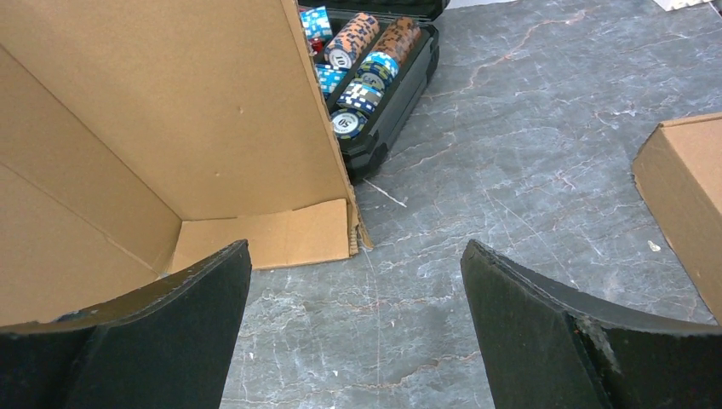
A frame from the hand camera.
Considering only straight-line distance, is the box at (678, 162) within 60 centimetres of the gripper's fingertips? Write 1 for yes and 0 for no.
1
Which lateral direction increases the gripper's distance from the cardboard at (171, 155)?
right
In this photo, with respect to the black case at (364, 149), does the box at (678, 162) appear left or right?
right
